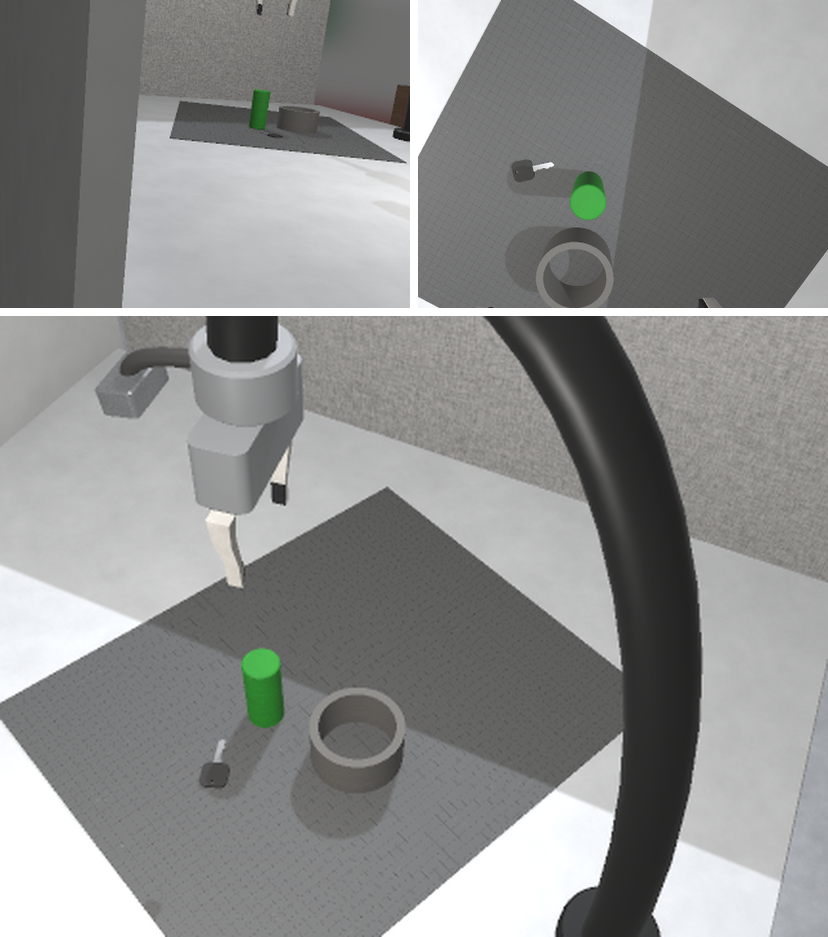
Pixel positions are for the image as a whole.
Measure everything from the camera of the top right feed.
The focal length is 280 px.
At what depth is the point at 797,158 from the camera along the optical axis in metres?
0.40

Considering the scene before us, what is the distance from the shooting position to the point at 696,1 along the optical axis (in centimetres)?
36.4

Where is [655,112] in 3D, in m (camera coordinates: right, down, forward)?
(0.040, -0.052, 0.371)

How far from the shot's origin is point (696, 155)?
1.255 ft

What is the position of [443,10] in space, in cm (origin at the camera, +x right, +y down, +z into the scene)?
(-21.8, -17.3, 33.1)

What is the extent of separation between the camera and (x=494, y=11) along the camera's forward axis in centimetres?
33.8

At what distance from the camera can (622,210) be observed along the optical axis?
14.93 inches

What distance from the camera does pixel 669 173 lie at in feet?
1.25

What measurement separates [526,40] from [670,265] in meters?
0.35

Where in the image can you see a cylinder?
[588, 196]

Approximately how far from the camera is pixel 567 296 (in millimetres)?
357

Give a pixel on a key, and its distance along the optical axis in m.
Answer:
[527,169], 0.356 m

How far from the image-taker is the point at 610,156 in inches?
14.57
